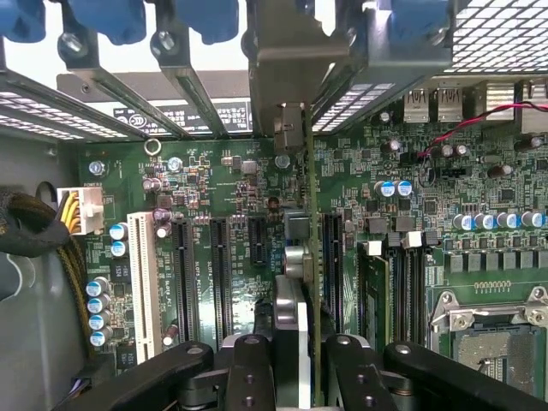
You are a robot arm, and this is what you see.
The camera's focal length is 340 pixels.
Is the gap between the camera and point (385, 109) smaller than 3 in?
A: Yes
B: No

B

Is the gap between the camera and point (182, 278) smaller than 20 in?
A: No
B: Yes

B

Is the gap between the camera and point (298, 49) smaller than 5 in?
A: No
B: Yes

B

Is the gap between the camera and point (162, 51) smaller than 1.3 in?
A: Yes
B: No

B

Is the gap between the camera and point (271, 66) smaller than 6 in?
A: No
B: Yes

B

